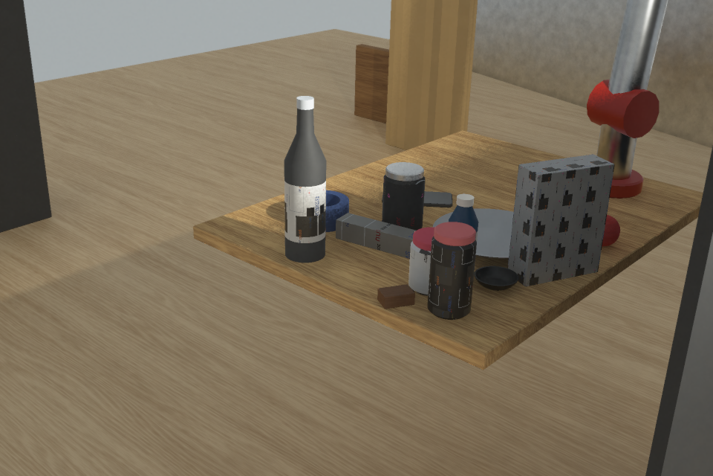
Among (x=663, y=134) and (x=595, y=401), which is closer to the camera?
(x=595, y=401)

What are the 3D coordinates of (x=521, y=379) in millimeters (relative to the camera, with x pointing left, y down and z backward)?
(-502, 429, -2588)

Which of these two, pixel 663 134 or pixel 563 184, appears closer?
pixel 563 184

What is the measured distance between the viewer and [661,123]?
16.412ft

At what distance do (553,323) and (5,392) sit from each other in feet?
5.74

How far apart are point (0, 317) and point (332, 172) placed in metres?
1.85

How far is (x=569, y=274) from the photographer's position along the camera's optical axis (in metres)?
1.54

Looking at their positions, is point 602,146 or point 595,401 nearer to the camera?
point 602,146

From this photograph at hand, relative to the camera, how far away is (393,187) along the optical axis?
166.6cm

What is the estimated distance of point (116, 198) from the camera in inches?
151.40

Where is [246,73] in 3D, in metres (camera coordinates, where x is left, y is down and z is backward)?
(0.788, -1.176, -6.097)

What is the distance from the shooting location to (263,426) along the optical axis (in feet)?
7.70

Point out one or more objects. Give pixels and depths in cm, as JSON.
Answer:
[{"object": "bowl", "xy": [496, 277], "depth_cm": 153.1}, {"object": "jar", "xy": [451, 270], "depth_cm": 135.4}]

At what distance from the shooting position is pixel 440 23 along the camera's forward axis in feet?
13.76

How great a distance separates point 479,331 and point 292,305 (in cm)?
167.0

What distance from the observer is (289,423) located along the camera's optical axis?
7.745 feet

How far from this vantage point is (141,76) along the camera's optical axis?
19.428 feet

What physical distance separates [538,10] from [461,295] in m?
4.67
